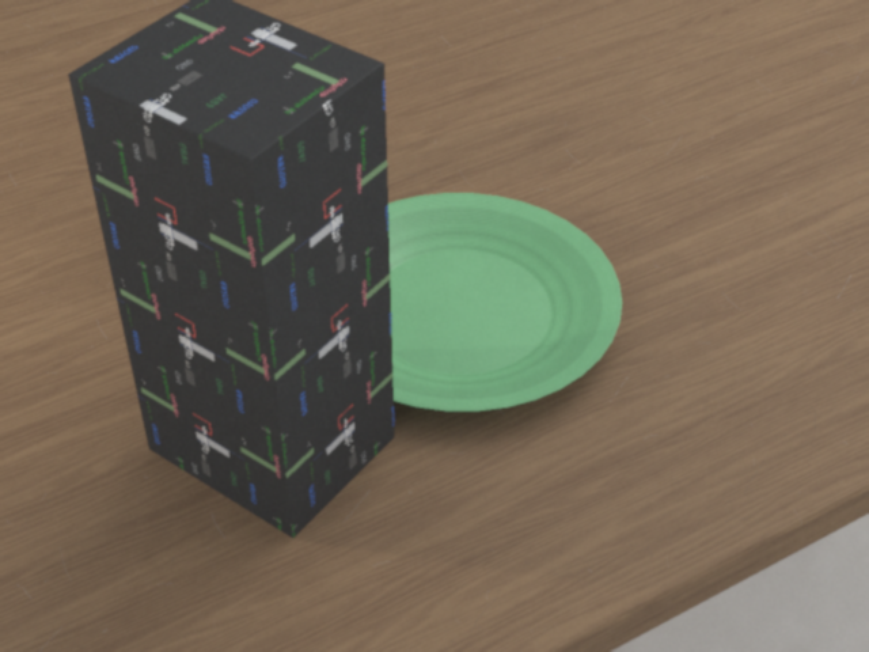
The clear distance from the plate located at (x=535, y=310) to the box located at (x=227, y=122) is 7 millimetres.
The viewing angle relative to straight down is 46°.
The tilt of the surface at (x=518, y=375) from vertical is 70°.
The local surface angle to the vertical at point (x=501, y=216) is 72°.
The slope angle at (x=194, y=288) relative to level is 90°.
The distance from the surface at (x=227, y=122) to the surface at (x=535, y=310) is 328 millimetres.
